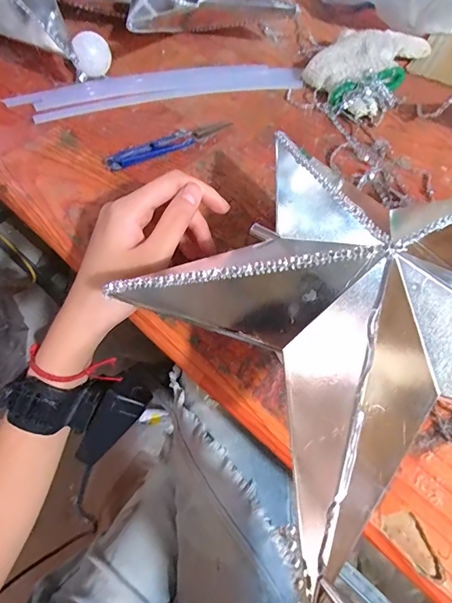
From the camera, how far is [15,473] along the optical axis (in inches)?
11.03

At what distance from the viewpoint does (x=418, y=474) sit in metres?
0.233

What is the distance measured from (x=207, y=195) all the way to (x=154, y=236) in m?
0.046

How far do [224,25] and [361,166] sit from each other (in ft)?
0.811

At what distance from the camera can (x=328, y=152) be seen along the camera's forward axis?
369 mm

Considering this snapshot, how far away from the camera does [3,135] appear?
0.377 m

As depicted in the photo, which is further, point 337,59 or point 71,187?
point 337,59

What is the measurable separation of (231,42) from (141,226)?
318 millimetres

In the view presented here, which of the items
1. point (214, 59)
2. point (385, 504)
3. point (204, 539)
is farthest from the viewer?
point (214, 59)

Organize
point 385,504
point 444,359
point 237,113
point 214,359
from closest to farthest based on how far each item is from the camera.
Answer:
point 444,359
point 385,504
point 214,359
point 237,113

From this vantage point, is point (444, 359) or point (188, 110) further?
point (188, 110)

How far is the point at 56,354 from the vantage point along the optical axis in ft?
0.863

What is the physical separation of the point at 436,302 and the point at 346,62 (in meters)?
0.317

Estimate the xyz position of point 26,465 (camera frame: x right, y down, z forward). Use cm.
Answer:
(-13.9, 11.4, 28.1)

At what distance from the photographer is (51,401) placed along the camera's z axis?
0.882 feet

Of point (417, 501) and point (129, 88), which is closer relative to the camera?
point (417, 501)

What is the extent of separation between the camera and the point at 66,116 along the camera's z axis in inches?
15.51

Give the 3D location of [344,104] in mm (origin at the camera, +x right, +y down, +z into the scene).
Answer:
(111, -185, 380)

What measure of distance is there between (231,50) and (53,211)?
273mm

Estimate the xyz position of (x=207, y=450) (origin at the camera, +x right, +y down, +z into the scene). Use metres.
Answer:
(-0.016, 0.128, 0.349)

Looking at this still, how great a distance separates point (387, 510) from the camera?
0.732 ft

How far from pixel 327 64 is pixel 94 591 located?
527 mm

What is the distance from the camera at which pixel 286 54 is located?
0.442 meters
